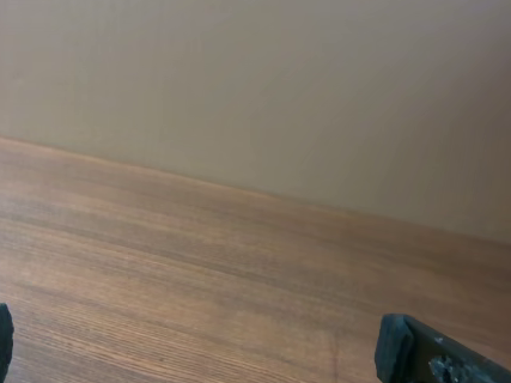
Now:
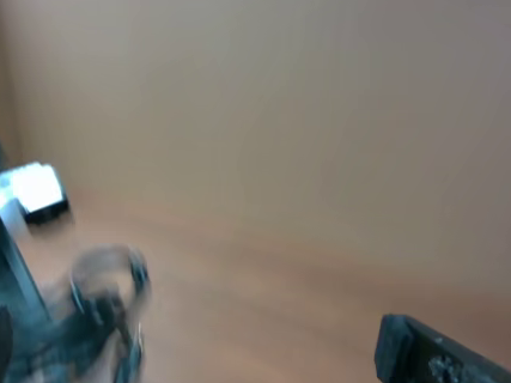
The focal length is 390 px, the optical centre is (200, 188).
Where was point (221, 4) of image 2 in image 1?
out of view
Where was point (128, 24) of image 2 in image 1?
out of view
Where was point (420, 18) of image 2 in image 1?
out of view
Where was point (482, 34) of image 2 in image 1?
out of view
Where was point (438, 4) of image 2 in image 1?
out of view
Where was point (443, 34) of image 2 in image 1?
out of view
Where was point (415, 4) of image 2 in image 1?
out of view
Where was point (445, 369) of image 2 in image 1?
on the gripper
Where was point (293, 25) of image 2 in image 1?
out of view
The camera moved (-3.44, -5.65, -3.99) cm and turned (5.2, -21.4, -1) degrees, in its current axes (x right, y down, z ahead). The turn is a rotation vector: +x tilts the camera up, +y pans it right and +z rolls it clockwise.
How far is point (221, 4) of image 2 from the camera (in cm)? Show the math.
Same point in image 1: out of view, so can't triangulate
Depth ≈ 51.5 cm
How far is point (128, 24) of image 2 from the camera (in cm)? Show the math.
Same point in image 1: out of view, so can't triangulate
Depth ≈ 59.5 cm
